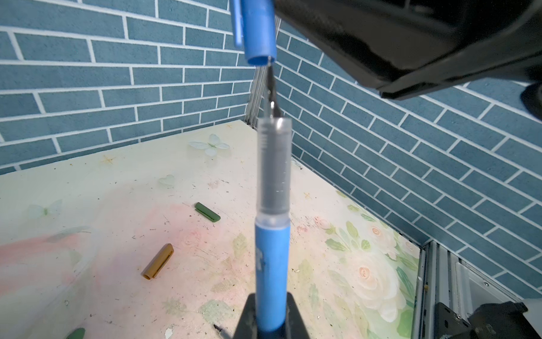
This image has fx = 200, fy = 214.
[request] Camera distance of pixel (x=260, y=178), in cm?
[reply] 6 centimetres
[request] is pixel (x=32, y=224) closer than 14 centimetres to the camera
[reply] nope
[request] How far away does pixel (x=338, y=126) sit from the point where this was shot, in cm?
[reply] 65 centimetres
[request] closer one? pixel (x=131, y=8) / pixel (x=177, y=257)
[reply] pixel (x=177, y=257)
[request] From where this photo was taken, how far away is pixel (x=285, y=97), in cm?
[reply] 73 centimetres
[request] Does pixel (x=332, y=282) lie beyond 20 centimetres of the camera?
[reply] yep
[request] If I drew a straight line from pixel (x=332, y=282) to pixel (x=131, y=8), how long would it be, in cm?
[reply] 62 centimetres
